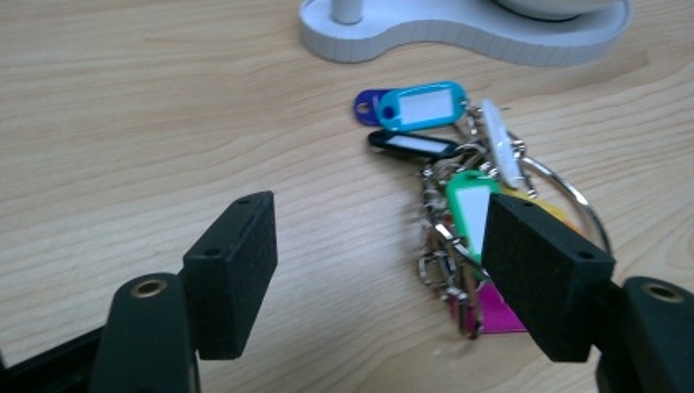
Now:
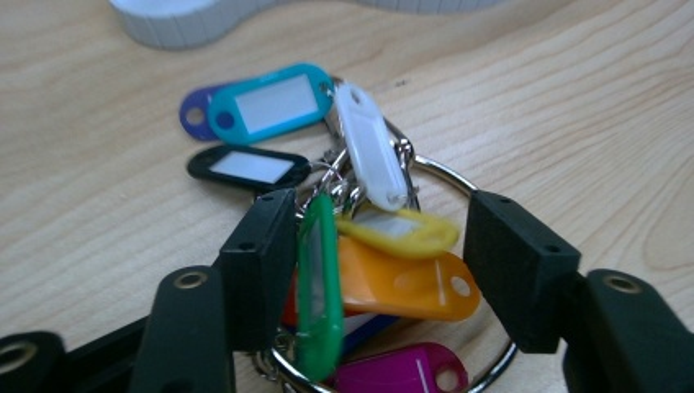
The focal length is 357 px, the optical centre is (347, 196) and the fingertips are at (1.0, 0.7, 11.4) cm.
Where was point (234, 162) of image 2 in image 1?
[400, 140]
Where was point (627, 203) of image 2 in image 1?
[675, 213]
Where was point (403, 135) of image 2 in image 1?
[518, 138]
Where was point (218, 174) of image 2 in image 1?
[393, 145]
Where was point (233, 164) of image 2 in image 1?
[401, 141]
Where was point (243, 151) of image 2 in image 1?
[402, 135]
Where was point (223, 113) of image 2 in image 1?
[387, 108]
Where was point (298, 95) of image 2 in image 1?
[442, 103]
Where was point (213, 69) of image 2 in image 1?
[369, 80]
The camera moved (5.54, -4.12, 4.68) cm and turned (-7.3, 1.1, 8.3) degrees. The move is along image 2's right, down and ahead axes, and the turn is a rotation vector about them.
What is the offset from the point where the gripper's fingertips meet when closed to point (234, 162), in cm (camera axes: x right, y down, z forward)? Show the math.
In image 1: (400, 140)
Lens distortion: small
Corrected for the turn = (400, 140) rotated by (7.3, -1.1, -8.3) degrees = (382, 86)
Parallax in x = 382 - 234 = 148 px
Pixels from centre = 382 - 347 = 35 px
Depth = (focal length × move right - pixels from centre × move ahead) / parallax = (357 × 5.54 - 35 × 4.68) / 148 = (1977.78 - 163.8) / 148 = 1813.98 / 148 = 12.3 cm
Right of the camera = (x - centre x) × depth / focal length = (234 - 347) × 12.3 / 357 = -3.9 cm
Down from the camera = (y - centre y) × depth / focal length = (162 - 196) × 12.3 / 357 = -1.2 cm
Offset = (right, down, depth) - fingertips = (-3.9, -1.2, 12.3) - (1.0, 0.7, 11.4) = (-4.9, -1.9, 0.9) cm
If I closed now, would that point be between the fingertips? maybe
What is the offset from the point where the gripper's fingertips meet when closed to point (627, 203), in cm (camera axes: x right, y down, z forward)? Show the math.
In image 1: (675, 213)
Lens distortion: small
Corrected for the turn = (675, 213) rotated by (7.3, -1.1, -8.3) degrees = (662, 121)
Parallax in y = 121 - 203 = -82 px
Pixels from centre = 121 - 196 = -75 px
Depth = (focal length × move down - pixels from centre × move ahead) / parallax = (357 × (-4.12) - (-75) × 4.68) / (-82) = (-1470.84 - (-351)) / (-82) = -1119.84 / (-82) = 13.7 cm
Right of the camera ≈ 10.9 cm
Down from the camera ≈ 0.3 cm
Offset = (right, down, depth) - fingertips = (10.9, 0.3, 13.7) - (1.0, 0.7, 11.4) = (9.9, -0.4, 2.3) cm
If I closed now, would that point be between the fingertips? no
